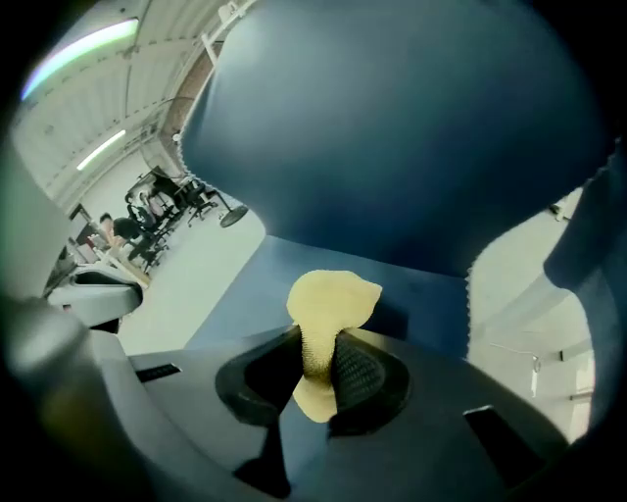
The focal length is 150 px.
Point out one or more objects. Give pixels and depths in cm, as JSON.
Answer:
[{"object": "cloth", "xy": [328, 304], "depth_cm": 10.9}]

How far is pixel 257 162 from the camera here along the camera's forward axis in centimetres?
16.9

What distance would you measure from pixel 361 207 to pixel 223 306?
283mm

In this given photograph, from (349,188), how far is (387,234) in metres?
0.071

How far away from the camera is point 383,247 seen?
0.184 m

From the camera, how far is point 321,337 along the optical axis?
0.322ft

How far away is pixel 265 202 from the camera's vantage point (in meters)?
0.228

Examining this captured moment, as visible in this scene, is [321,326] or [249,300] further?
[249,300]

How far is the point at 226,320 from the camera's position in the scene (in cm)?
22.0

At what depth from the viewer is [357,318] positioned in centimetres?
11.3

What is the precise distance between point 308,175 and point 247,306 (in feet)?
0.716

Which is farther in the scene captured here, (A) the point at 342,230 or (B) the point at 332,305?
(A) the point at 342,230

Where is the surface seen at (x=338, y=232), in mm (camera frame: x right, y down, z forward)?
(31, -28, 205)

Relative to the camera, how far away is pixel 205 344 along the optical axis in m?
0.199

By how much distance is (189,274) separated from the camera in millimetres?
1206

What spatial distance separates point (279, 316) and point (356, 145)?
0.221 meters

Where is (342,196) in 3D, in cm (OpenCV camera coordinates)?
(2.9, -6.2, 15.6)

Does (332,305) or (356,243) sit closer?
(332,305)
